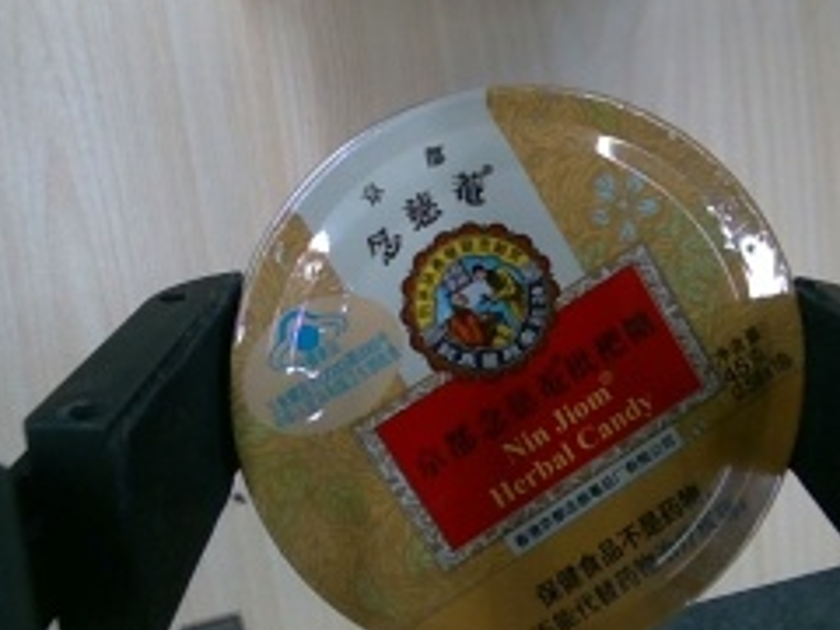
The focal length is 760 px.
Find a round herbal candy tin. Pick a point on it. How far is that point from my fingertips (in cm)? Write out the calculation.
Where the fingertips would meet: at (496, 306), depth ≈ 11.2 cm
Round herbal candy tin: at (516, 358), depth ≈ 8.3 cm
Forward = object depth - fingertip depth = 8.3 - 11.2 = -2.9 cm
Right of the fingertips ≈ 0.0 cm
Down from the fingertips ≈ 0.4 cm
Distance = √(forward² + right² + down²) = √((-2.9)² + 0.0² + 0.4²) = 2.9 cm
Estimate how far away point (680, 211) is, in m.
0.084
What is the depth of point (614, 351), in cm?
8.4
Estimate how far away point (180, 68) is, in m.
0.228
